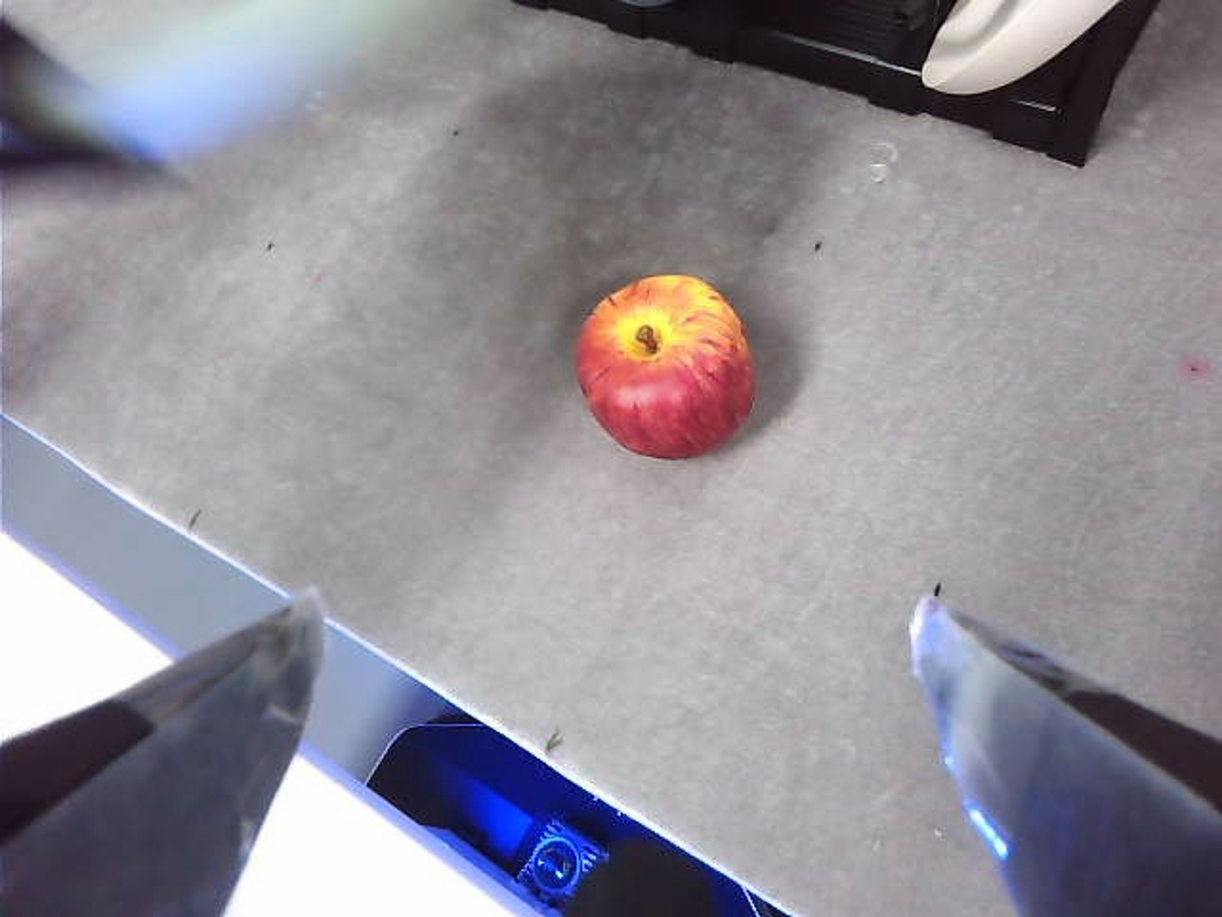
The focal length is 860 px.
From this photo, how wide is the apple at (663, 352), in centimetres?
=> 6.6 cm.
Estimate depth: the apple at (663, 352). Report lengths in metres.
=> 0.326 m.
